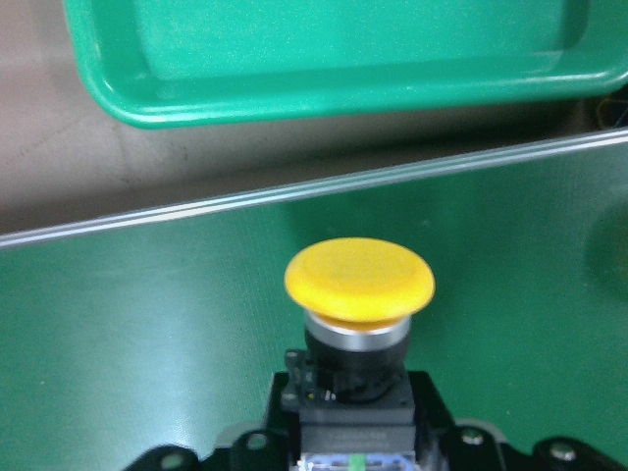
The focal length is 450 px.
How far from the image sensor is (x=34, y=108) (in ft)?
0.727

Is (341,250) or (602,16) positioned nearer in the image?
(341,250)

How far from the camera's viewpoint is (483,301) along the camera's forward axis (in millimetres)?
184

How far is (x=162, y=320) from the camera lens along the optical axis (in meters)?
0.182

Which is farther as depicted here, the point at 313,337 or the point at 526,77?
the point at 526,77

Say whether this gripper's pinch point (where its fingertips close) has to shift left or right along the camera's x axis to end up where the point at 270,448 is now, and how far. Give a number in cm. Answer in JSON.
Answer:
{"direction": "left", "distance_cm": 2.3}

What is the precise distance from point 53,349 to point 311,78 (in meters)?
0.160

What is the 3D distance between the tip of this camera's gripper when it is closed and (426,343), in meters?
0.046

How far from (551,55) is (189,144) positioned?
18.0 centimetres

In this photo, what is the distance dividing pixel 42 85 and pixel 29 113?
15 mm

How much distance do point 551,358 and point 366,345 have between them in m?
0.108

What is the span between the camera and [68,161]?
0.230 metres

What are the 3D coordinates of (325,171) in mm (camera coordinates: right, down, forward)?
(3, -32, 234)

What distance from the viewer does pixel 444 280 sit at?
0.593ft

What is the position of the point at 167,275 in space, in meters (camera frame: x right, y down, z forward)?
(-0.060, 0.017, 0.177)

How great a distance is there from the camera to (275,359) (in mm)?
188

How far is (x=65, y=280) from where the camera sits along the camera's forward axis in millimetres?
175

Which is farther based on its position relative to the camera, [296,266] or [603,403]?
[603,403]

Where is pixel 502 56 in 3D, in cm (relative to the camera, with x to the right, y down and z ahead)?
(8.7, -8.4, 21.6)

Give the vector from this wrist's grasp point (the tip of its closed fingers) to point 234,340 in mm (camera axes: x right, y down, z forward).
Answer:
(-46, -16, 26)

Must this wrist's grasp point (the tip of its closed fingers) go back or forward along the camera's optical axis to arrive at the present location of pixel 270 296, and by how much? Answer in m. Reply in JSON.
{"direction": "forward", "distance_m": 0.021}

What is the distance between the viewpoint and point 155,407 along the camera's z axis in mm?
193

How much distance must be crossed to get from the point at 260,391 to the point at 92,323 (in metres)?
0.073

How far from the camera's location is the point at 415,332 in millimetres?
187

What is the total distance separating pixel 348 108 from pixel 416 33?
53mm

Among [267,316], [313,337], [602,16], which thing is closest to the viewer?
[313,337]

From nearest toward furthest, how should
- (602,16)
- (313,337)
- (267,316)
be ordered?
(313,337) < (267,316) < (602,16)
